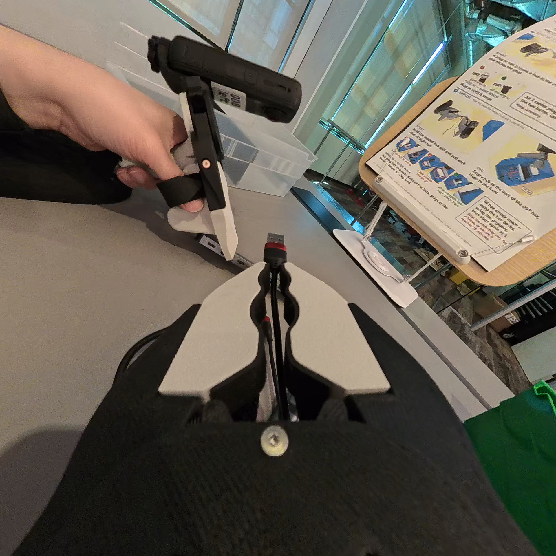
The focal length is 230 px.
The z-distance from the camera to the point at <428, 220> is 15.3 inches.
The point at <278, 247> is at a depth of 6.0 inches.
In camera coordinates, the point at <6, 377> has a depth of 4.6 inches.
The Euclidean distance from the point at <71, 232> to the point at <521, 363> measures 198.3 inches.
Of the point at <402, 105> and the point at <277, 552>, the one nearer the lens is the point at <277, 552>.
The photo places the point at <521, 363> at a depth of 132.8 inches.
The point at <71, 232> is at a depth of 7.5 inches.
